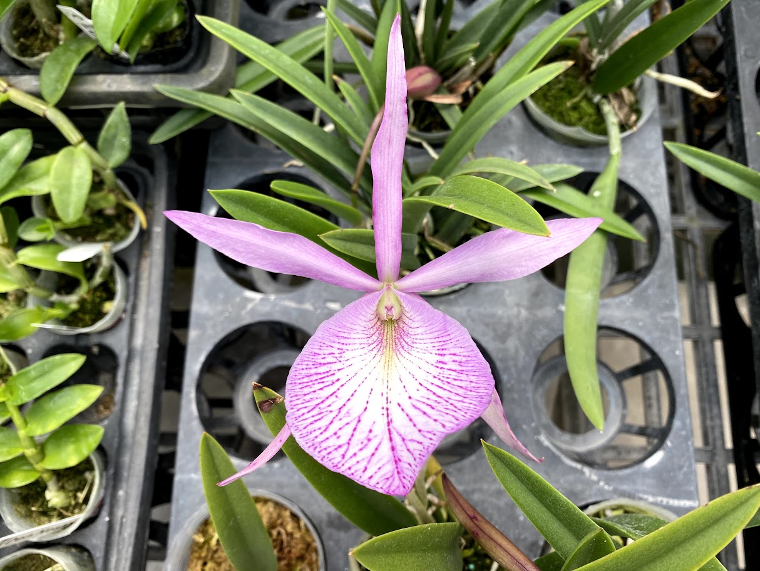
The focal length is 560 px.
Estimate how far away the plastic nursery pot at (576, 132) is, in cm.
26.6
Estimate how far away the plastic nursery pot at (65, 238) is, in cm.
25.0
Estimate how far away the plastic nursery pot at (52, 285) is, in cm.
24.6
